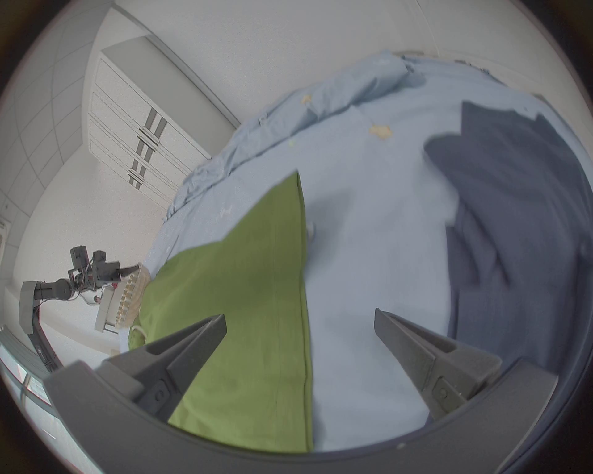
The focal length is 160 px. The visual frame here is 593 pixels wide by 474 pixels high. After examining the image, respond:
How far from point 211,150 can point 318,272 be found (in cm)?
139.9

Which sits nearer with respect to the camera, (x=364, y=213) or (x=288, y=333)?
(x=288, y=333)

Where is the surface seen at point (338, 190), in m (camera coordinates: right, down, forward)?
(0.049, -0.054, 0.176)

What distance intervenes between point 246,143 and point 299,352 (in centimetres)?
54.3

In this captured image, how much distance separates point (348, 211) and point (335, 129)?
21.9 cm

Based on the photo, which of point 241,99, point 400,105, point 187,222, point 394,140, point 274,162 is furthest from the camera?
point 241,99

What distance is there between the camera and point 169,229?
0.731m

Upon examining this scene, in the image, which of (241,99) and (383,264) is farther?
(241,99)

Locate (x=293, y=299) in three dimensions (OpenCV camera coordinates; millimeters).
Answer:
(-2, 52, 130)

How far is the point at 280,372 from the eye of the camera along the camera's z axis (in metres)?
0.102

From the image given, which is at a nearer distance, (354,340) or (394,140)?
(354,340)

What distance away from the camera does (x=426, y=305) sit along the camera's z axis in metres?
0.080

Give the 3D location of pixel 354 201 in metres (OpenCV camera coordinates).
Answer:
(0.059, -0.036, 0.155)

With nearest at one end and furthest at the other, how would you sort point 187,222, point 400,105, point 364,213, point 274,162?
point 364,213 → point 400,105 → point 274,162 → point 187,222

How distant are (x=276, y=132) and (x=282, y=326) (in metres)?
0.453

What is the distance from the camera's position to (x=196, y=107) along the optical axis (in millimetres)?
973

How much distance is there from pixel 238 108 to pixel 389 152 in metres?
1.611

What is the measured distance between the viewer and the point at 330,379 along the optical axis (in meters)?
0.086

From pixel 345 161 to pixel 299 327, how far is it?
20.3cm

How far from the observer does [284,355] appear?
0.109m

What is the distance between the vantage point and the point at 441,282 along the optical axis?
81 millimetres

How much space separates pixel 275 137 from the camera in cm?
39.6

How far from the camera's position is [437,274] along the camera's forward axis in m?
0.084
